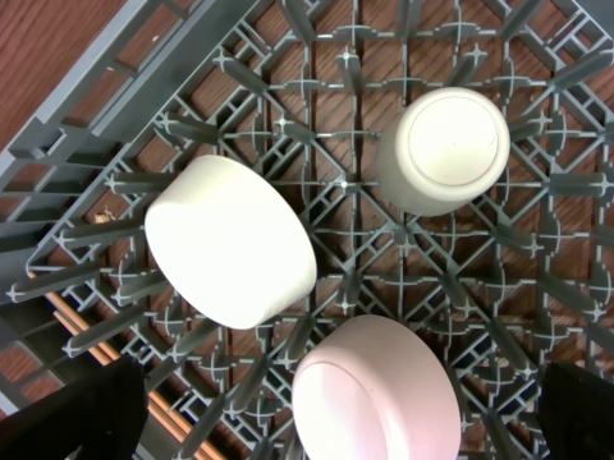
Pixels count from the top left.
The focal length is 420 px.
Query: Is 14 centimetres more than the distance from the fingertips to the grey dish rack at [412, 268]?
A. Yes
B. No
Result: B. No
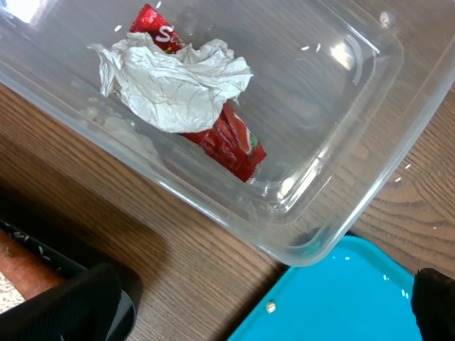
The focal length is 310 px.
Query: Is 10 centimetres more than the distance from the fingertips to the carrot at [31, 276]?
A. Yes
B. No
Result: B. No
